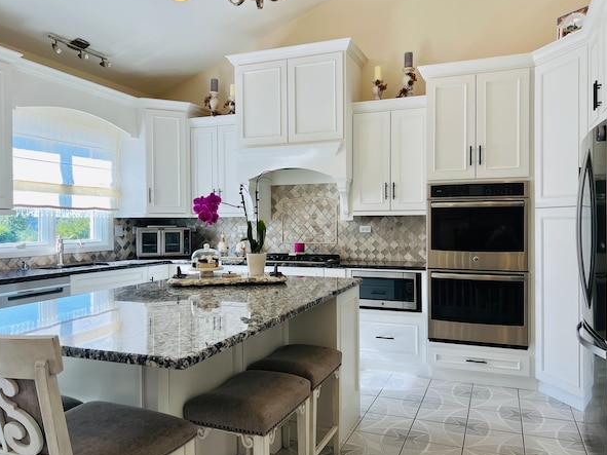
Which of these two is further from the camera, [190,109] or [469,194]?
[190,109]

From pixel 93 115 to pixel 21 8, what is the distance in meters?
1.03

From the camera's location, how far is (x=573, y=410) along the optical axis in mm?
3150

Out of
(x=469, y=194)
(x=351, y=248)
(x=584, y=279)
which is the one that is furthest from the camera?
(x=351, y=248)

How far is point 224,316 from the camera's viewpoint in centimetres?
173

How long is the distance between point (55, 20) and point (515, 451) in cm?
441

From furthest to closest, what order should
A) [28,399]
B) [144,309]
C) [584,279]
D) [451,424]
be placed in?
[451,424] > [584,279] > [144,309] > [28,399]

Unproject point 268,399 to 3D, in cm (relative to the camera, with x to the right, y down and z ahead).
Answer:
(-13, 62, 169)

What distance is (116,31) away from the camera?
414 cm

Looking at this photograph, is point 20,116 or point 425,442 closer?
point 425,442

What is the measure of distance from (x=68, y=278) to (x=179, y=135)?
1.92 m

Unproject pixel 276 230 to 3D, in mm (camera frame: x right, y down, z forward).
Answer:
(-283, 33, 4961)

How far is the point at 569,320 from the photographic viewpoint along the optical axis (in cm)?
321

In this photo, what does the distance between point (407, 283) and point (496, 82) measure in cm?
171

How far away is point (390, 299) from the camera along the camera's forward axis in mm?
3950

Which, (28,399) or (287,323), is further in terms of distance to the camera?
(287,323)

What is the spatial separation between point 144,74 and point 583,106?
4.12 meters

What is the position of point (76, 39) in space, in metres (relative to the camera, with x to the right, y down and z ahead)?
(-1.98, -1.64, 4.07)

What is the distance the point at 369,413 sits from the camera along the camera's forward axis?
308 cm

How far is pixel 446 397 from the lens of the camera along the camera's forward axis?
11.1 ft

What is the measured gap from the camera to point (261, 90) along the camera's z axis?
438 centimetres

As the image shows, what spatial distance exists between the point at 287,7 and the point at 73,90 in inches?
85.1

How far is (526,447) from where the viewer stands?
2.63 m
